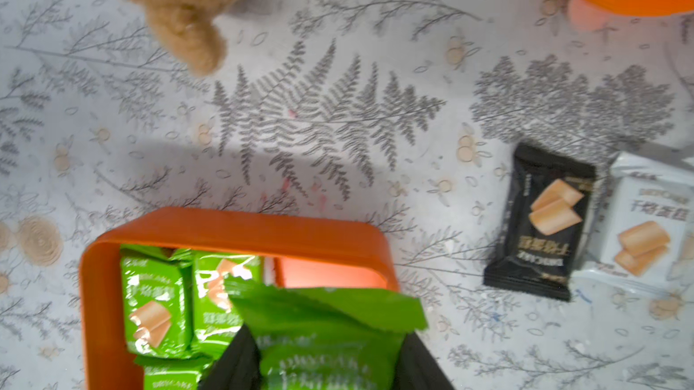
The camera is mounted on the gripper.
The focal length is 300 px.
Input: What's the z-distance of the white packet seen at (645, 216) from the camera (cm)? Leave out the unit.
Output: 18.0
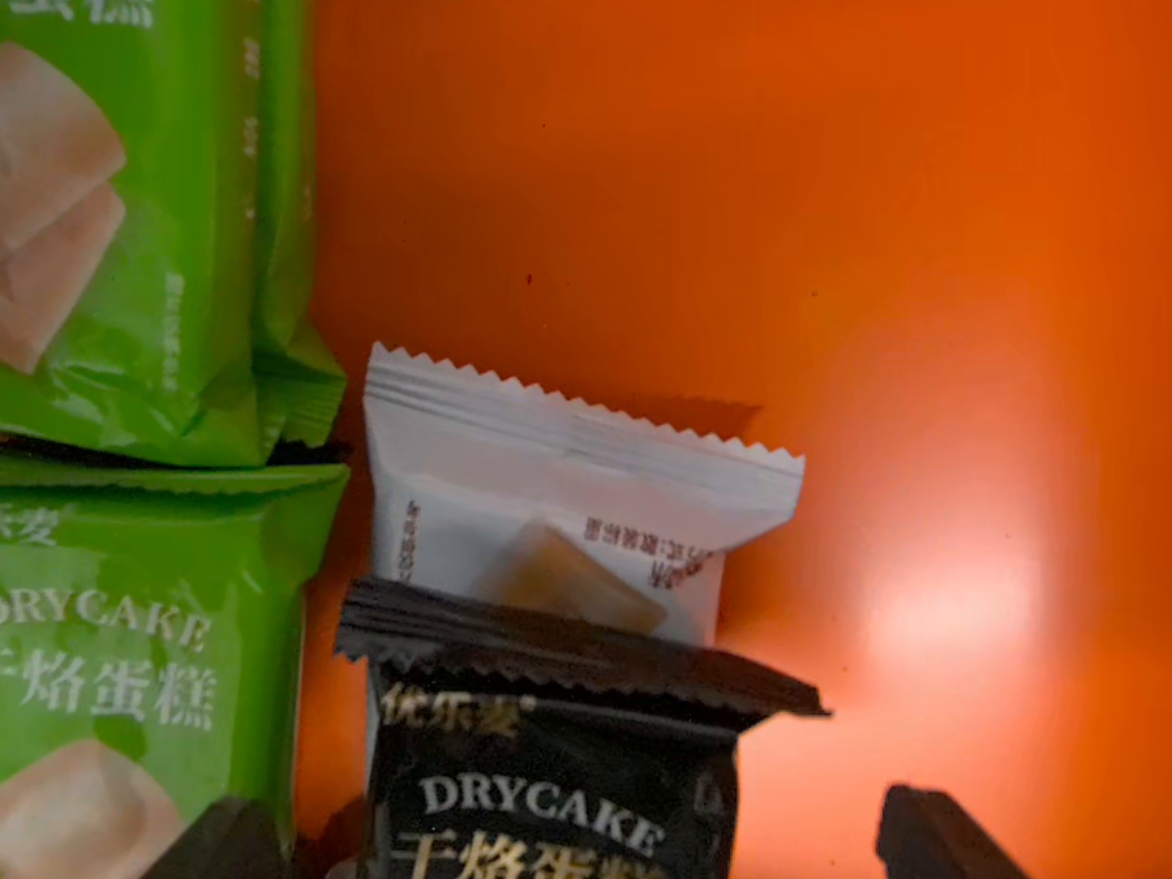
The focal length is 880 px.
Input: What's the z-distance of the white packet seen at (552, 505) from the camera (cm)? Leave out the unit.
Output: 11.0
